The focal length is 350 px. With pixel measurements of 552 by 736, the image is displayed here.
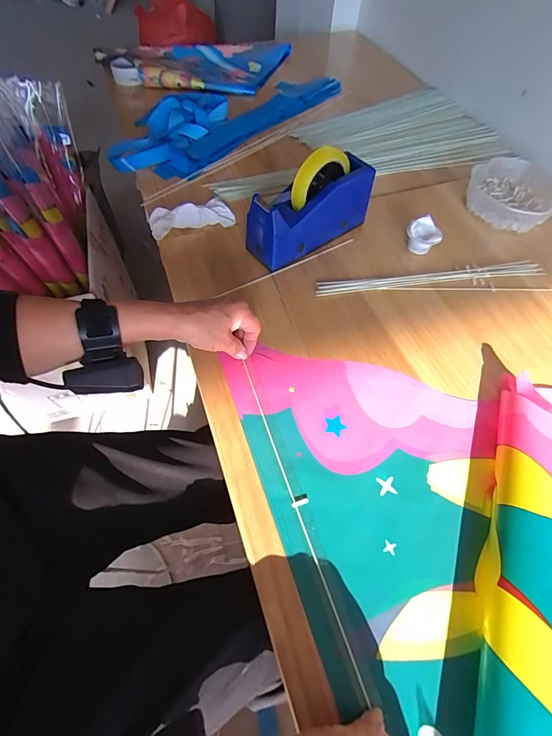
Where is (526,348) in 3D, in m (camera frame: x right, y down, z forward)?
(0.346, -0.027, 0.483)

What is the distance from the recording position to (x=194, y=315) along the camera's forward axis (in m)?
0.369

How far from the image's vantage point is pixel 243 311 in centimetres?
39.7

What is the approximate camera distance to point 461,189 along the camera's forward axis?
0.676m

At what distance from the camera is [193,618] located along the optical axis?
0.351m

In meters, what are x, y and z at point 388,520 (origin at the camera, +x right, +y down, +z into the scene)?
(0.116, 0.157, 0.361)

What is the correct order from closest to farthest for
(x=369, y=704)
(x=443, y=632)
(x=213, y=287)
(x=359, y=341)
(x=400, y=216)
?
(x=369, y=704)
(x=443, y=632)
(x=359, y=341)
(x=213, y=287)
(x=400, y=216)

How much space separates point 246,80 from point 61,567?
1.115 m

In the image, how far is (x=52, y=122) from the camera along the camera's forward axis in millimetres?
732

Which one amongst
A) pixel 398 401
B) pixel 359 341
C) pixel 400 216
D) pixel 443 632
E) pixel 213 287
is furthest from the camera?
pixel 400 216

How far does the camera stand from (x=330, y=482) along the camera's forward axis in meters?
0.377

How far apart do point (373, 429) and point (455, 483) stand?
0.102 m

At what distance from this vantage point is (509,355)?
47.7cm

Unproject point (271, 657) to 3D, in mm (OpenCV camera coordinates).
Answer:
(-4, 268, 324)

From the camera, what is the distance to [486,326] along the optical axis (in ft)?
1.645

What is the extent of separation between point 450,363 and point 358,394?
14.1cm

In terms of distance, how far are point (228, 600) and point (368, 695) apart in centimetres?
14.9

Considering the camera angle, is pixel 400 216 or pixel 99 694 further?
pixel 400 216

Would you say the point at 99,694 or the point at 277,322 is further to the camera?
the point at 277,322

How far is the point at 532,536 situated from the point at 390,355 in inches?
9.48

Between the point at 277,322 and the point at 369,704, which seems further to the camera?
the point at 277,322

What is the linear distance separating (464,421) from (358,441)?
136 mm

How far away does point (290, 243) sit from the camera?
1.693 feet
